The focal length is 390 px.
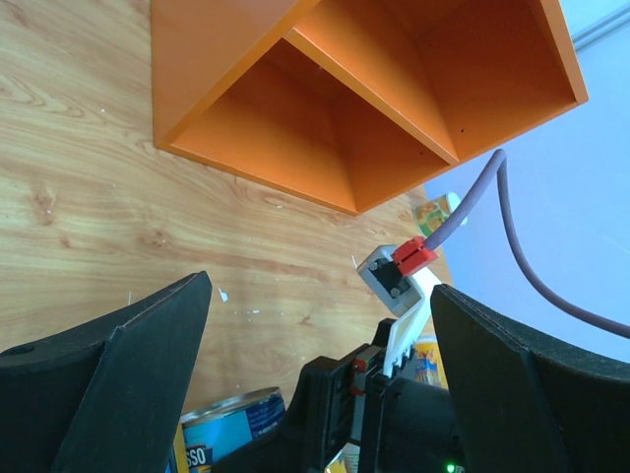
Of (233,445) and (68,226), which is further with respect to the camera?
(68,226)

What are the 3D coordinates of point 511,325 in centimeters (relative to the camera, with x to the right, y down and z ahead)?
(4.9, 2.2, 9.9)

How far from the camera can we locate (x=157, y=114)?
38.8cm

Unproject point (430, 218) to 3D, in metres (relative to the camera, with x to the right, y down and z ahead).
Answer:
(0.231, -0.046, 0.810)

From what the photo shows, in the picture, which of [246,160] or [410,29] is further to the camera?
[410,29]

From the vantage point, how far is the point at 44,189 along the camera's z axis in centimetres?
29.1

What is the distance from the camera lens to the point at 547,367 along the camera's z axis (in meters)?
0.073

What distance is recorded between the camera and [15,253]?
0.861 feet

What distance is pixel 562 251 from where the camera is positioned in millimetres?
786

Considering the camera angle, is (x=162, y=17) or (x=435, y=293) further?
(x=162, y=17)

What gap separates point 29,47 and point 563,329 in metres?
0.918

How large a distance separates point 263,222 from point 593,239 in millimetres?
677

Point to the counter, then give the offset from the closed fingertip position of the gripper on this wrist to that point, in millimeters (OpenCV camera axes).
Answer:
[197, 222], offset (-125, -37, 241)

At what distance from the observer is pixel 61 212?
29.4 cm

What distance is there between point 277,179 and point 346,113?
247 mm

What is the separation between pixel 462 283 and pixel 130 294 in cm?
77.1

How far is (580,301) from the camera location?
0.750 m

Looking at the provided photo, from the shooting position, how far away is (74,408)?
7.1 cm
